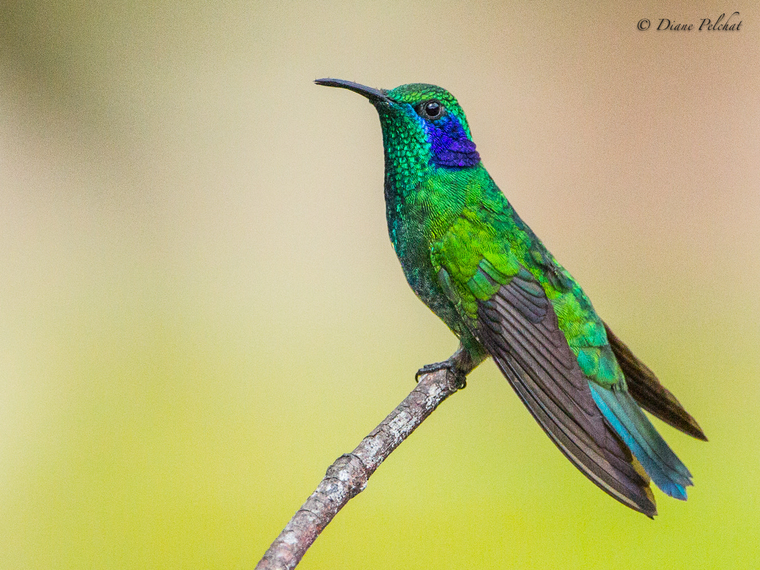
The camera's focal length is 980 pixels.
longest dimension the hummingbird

Around 10 centimeters long.

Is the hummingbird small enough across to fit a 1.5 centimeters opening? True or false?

False

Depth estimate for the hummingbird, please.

Close to 18 centimeters.

